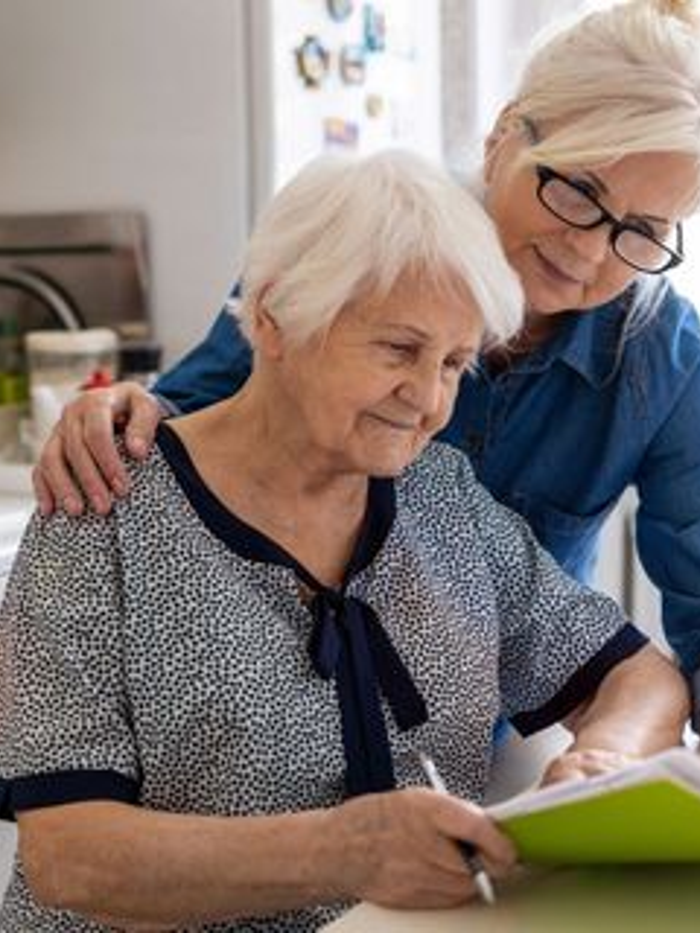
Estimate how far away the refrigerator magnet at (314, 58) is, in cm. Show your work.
Opposite edges: (310, 34), (310, 88)
Physical size: about 9.0 cm
Size in pixels = 88 - 34 = 54 px
Focal length: about 1770 px
Distance from the camera = focal length * physical size / size in pixels = 1770 * 9.0 / 54 = 295.0 cm
